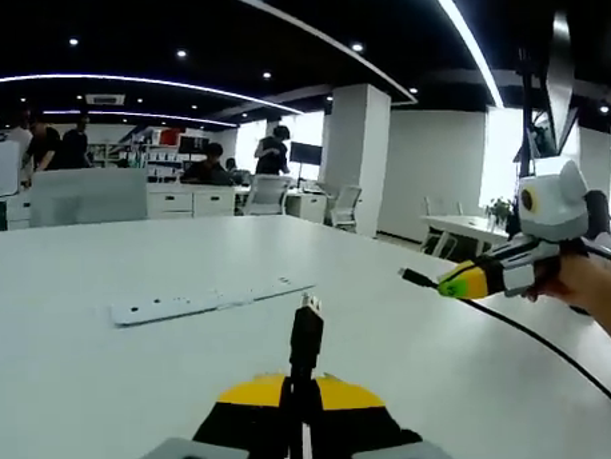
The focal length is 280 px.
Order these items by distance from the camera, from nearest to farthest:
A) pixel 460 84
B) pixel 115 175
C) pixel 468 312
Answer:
pixel 468 312, pixel 115 175, pixel 460 84

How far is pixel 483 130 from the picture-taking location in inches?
152.32

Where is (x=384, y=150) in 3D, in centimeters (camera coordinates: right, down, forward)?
(133.1, -132.9, 445.1)

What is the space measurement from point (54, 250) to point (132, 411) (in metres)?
0.484

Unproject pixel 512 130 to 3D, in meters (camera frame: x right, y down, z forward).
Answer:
(3.401, -1.651, 3.458)

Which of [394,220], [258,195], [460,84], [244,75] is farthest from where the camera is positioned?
[394,220]

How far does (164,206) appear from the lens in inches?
80.62

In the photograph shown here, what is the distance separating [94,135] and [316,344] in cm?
738.5

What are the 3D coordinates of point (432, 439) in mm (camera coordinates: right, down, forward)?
(95, 152, 147)

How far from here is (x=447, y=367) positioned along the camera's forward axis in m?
0.238

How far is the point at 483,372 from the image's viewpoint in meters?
0.223

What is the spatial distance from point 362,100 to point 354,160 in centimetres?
97.3

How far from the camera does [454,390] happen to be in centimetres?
20.2

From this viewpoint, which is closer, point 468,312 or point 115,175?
point 468,312

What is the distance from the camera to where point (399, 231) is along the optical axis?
206.28 inches

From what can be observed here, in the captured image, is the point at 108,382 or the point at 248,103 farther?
the point at 248,103

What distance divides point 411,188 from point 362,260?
4855 millimetres

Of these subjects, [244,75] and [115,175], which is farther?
[244,75]

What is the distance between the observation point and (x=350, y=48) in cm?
295.9

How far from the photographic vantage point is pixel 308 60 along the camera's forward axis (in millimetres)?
3871

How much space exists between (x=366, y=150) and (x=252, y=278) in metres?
4.029

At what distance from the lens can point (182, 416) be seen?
15.1 cm

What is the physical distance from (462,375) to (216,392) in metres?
0.232
